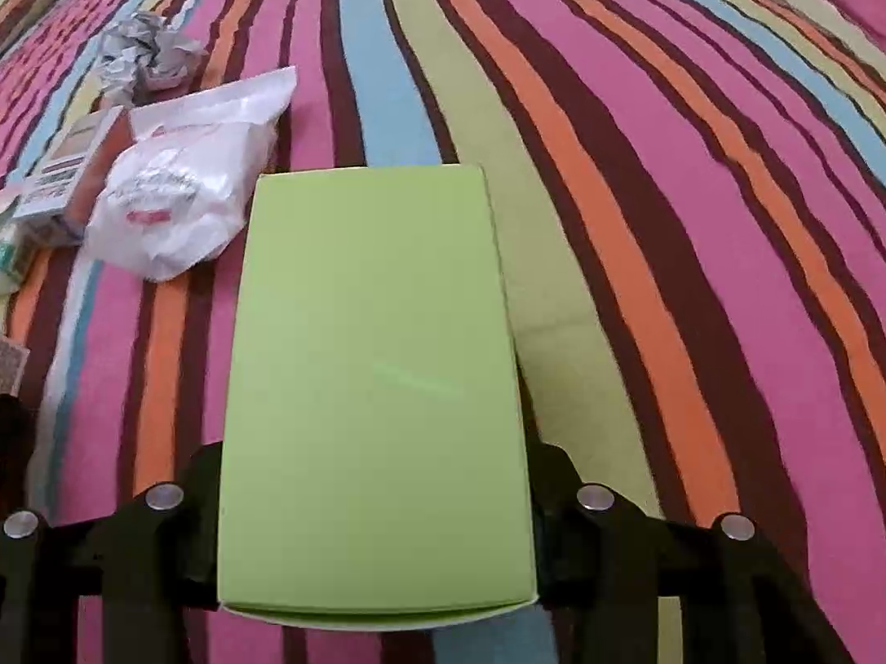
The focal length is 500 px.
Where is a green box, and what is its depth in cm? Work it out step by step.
Position in the image: (374, 391)
Edges: (226, 407), (519, 391)
Apparent span = √((519 − 226)² + (407 − 391)²) = 293 px
Actual span ≈ 4.9 cm
Depth = focal length × actual span / apparent span = 500 × 4.9 / 293 = 8.4 cm
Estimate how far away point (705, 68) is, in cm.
21.6
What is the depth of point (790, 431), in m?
0.11
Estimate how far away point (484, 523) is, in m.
0.07
